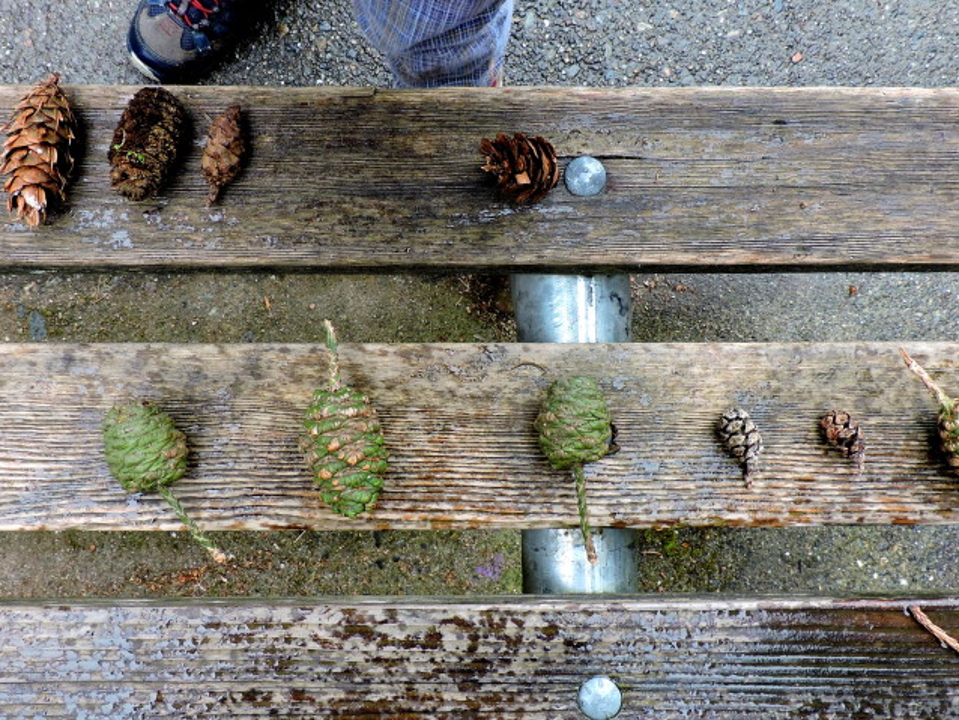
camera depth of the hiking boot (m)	0.720
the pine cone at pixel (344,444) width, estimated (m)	0.039
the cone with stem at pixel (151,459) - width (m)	0.038
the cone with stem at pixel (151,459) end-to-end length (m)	0.088
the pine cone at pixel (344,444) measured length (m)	0.091
